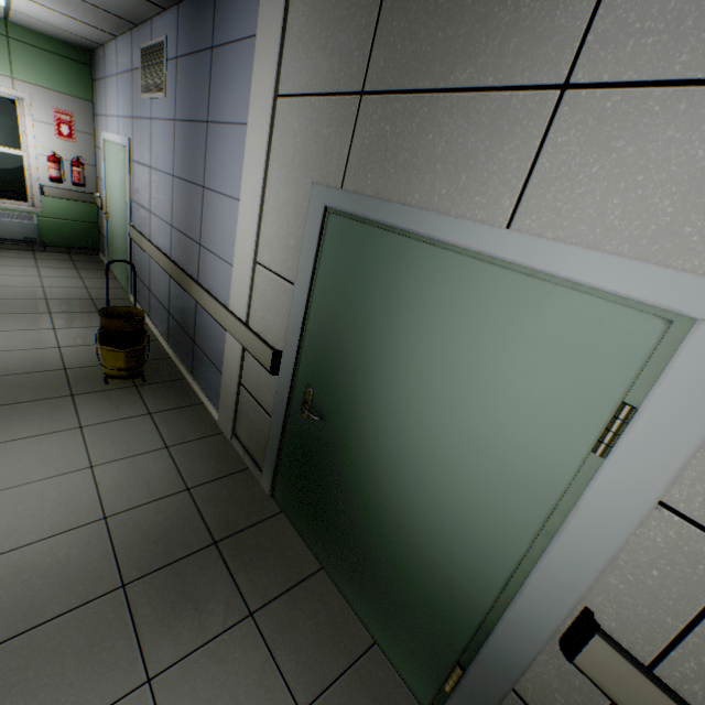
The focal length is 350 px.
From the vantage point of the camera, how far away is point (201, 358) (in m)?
3.50

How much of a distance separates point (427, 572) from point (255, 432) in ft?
5.47

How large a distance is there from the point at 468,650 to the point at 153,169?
4990 millimetres

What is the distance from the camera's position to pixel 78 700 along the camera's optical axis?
58.8 inches

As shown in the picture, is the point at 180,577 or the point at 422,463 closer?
the point at 422,463

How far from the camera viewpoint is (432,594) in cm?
161

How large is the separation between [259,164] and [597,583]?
2.66 m

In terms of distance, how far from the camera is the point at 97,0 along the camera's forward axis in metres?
3.38

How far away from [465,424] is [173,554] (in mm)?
1932

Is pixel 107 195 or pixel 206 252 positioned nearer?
pixel 206 252

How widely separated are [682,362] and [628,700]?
101 centimetres

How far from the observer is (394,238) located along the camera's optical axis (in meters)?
1.56

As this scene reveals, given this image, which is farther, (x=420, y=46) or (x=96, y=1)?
(x=96, y=1)

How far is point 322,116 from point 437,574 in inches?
90.8

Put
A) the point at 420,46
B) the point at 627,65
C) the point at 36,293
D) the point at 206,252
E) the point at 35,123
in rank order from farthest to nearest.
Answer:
the point at 35,123 > the point at 36,293 > the point at 206,252 > the point at 420,46 > the point at 627,65

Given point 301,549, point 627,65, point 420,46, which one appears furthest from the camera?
point 301,549

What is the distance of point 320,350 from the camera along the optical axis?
6.70ft

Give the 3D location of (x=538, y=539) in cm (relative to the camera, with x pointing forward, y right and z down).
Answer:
(124, 65, 66)

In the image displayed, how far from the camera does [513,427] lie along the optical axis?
1254 millimetres

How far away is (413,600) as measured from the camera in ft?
5.57

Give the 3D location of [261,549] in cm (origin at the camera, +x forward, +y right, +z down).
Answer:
(229, -59, 127)

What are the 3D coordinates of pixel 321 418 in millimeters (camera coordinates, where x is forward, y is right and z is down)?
(2051, -183, 381)

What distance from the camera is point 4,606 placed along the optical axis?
1.72m
